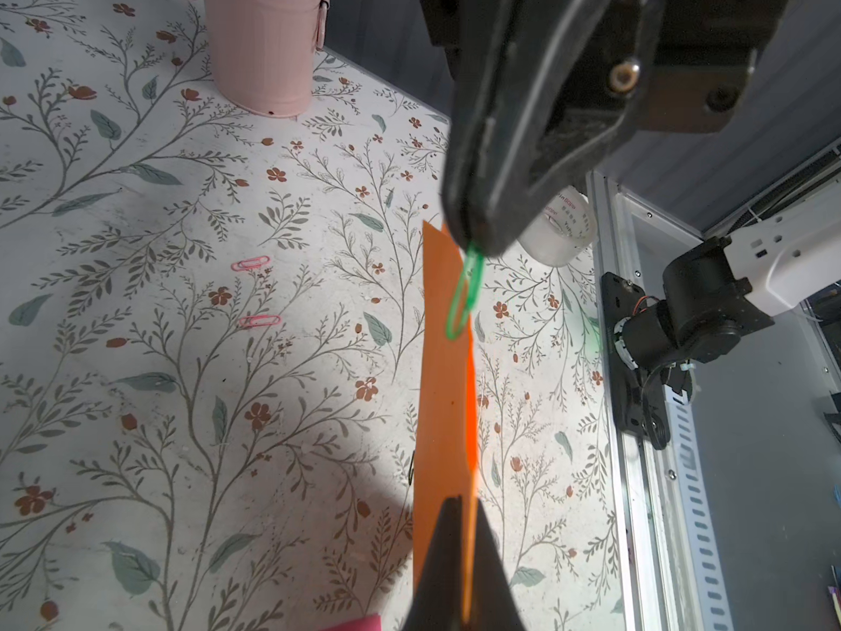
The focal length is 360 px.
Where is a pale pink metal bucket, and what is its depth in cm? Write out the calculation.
Location: (267, 23)
Endpoints: (210, 51), (314, 51)
Size in the image = 314 - 210 = 104 px
Actual size: about 9.0 cm
Depth = focal length * actual size / size in the image = 360 * 9.0 / 104 = 31.2 cm
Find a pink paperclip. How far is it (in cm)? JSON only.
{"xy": [249, 263], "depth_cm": 29.3}
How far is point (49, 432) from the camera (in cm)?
20.3
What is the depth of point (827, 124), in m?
0.51
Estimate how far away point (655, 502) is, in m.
0.36
